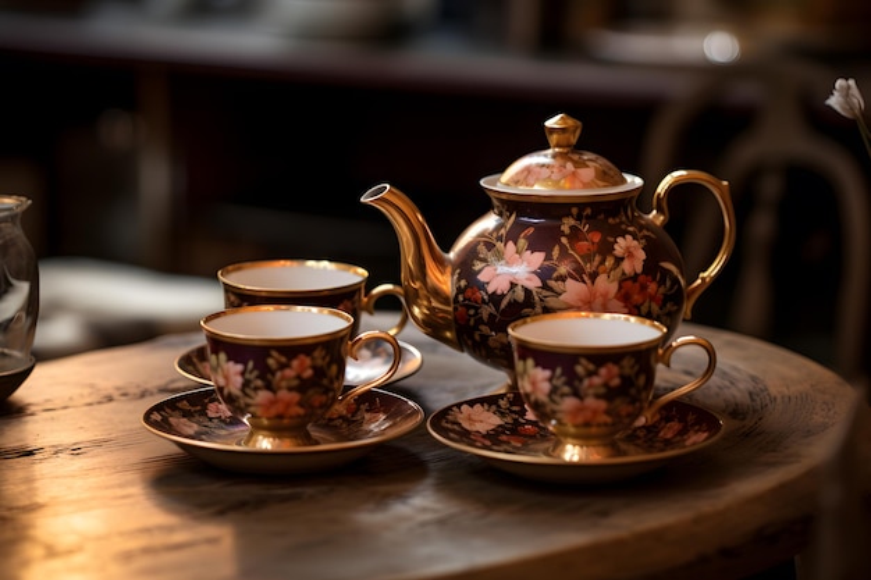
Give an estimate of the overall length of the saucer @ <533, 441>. 0.16 m
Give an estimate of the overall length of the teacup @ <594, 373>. 0.10 m
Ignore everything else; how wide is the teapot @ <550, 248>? 0.19 m
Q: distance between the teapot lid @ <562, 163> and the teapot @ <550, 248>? 0.05 m
